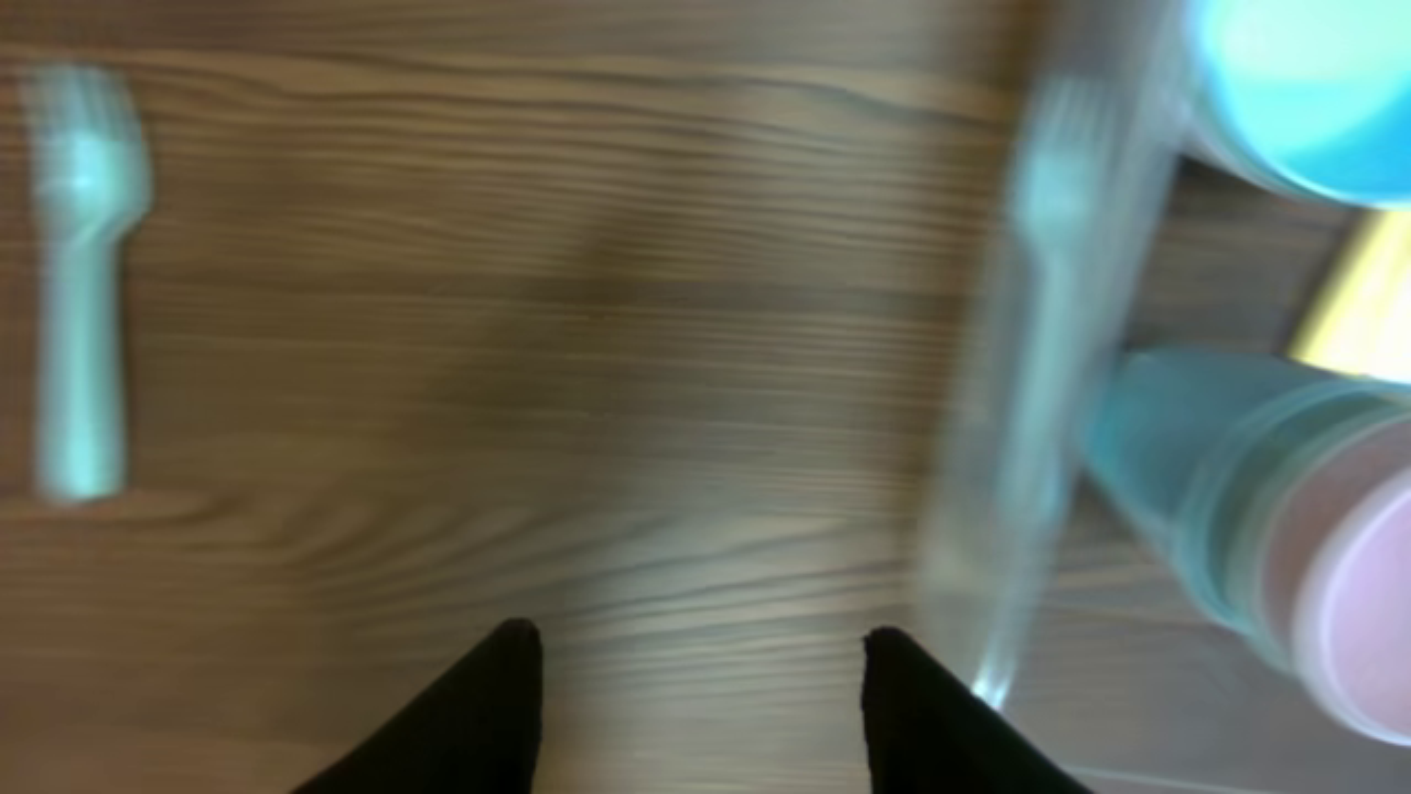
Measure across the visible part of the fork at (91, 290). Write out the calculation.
Actual span ~ 15.9 cm
Edges: (85, 66), (98, 498)
Span in the image = sqrt((98 - 85)**2 + (498 - 66)**2) = 432 px
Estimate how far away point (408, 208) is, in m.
0.25
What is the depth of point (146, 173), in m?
0.24
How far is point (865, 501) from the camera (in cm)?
27.9
